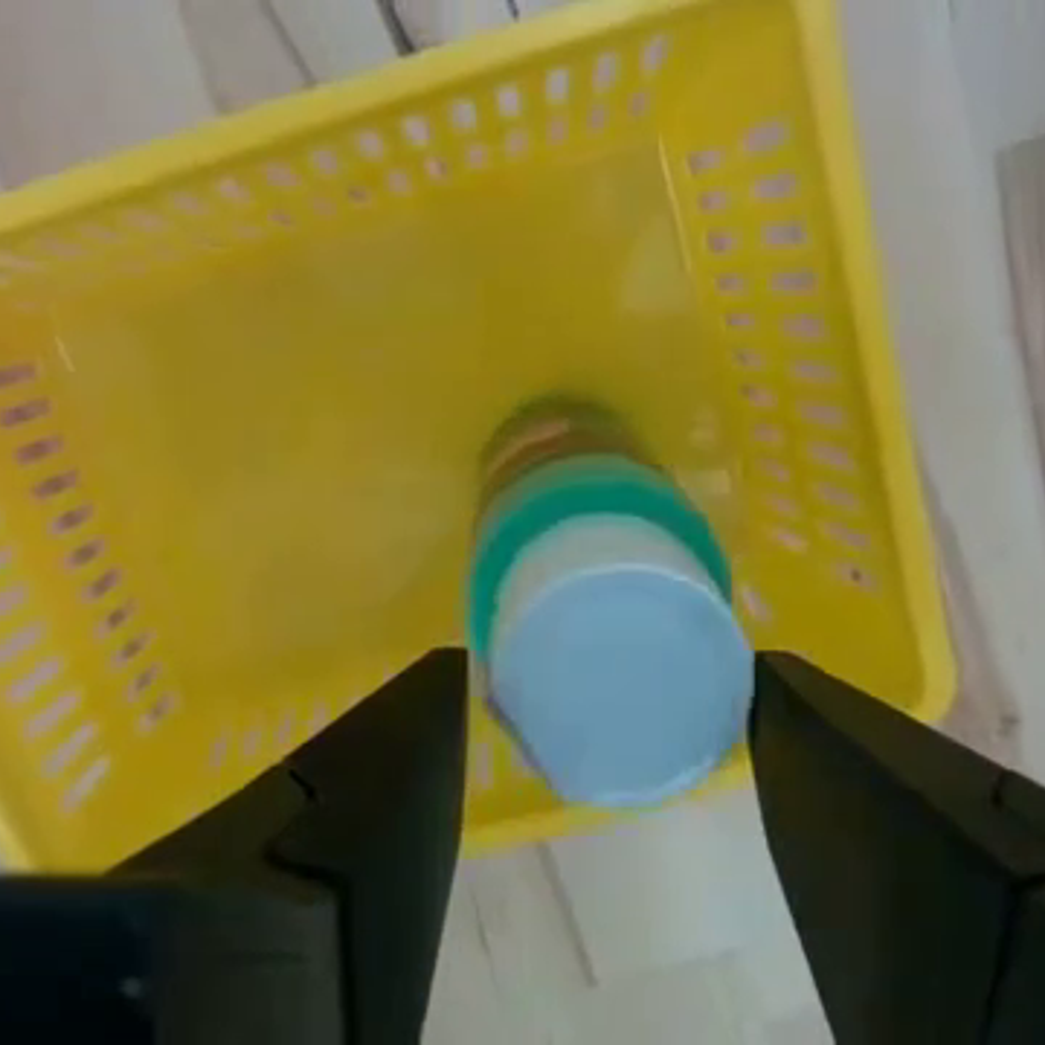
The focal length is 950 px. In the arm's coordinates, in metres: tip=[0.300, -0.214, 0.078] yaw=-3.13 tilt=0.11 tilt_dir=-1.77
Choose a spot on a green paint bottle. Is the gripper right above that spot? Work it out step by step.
Green paint bottle: pixel (590, 628)
Where the gripper would land: (614, 686)
Offset right in the image ≈ -0.005 m
Offset up in the image ≈ 0.012 m
Image right, in the arm's axes = (cos(yaw), sin(yaw)) = (cos(-3.13), sin(-3.13)) = (-1.000, -0.012)
Image up, in the arm's axes = (-sin(yaw), cos(yaw)) = (0.012, -1.000)
Move = offset right × image right + offset up × image up = -0.005 × (-1.000, -0.012) + 0.012 × (0.012, -1.000) = (0.005, -0.012) m
Target = tip + move = (0.300, -0.214) + (0.005, -0.012) = (0.305, -0.226) m
Distance to move = √(0.005² + (-0.012)²) = 0.013 m
Lined up (within 0.02 m)? 0.013 < 0.02, so yes
